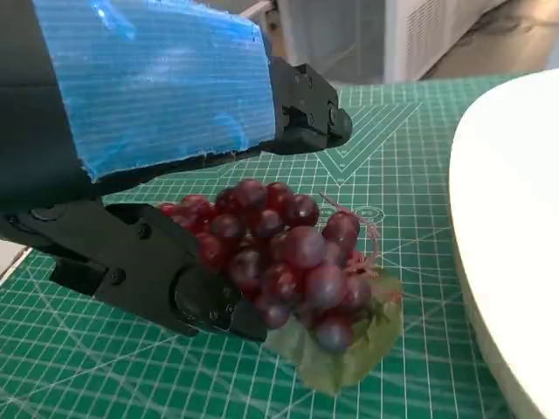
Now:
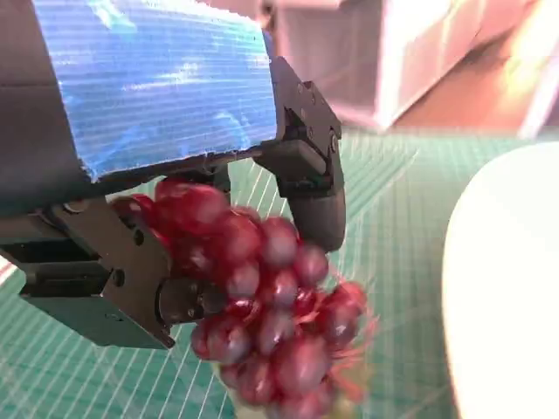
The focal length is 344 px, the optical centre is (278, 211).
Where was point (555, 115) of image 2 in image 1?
out of view
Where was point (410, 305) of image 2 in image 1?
[419, 235]
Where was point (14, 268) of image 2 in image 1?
hidden
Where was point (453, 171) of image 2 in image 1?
[458, 114]
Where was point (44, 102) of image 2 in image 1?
on the gripper
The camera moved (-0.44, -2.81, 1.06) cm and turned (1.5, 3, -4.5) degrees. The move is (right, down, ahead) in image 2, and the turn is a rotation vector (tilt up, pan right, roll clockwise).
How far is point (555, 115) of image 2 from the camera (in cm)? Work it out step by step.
Match in image 1: out of view, so can't triangulate
Depth ≈ 110.3 cm
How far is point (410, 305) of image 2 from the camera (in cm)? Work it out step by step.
Match in image 1: (419, 235)
Lens distortion: small
Corrected for the turn = (419, 235) rotated by (-1.5, -3, 4.5) degrees = (396, 254)
Disparity in y = 254 − 305 = -51 px
Pixels from centre = 254 − 211 = 43 px
Depth = (focal length × move down − pixels from centre × move ahead) / disparity = (344 × (-2.81) − 43 × 1.06) / (-51) = (-966.64 − 45.58) / (-51) = -1012.22 / (-51) = 19.8 cm
